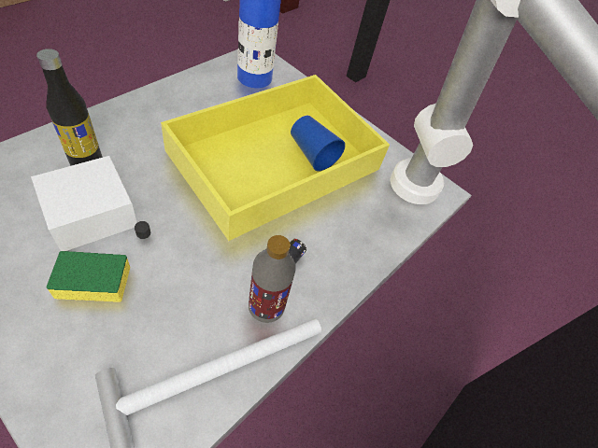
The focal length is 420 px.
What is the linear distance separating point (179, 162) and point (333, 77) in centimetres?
159.8

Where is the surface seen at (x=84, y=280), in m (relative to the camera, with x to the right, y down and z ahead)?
(-0.326, 0.086, 0.640)

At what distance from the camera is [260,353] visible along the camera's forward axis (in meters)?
0.629

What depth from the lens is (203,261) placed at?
28.81 inches

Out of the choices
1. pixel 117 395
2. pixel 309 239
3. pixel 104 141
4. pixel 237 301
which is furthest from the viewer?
pixel 104 141

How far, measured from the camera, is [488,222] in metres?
1.764

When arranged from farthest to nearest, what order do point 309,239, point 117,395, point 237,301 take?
point 309,239, point 237,301, point 117,395

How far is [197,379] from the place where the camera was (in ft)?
1.949

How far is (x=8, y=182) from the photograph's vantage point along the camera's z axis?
76.9 cm

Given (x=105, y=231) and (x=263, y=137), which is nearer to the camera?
(x=105, y=231)

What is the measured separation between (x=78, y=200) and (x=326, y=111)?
568 millimetres

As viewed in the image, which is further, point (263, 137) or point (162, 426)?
point (263, 137)

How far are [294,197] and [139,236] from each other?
286mm

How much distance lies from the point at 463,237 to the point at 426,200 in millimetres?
921

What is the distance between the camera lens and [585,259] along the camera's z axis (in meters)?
1.724

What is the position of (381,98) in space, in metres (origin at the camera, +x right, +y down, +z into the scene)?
(0.426, -0.647, 2.167)

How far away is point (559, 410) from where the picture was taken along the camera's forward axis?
651 mm

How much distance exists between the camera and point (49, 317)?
637 millimetres

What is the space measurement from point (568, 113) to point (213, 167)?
2.292 m

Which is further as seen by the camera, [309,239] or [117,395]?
[309,239]

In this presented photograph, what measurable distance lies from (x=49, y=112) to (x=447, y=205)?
770 millimetres

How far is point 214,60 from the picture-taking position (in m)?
1.080

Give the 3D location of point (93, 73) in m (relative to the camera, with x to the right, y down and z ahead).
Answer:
(-0.952, -0.701, 1.954)
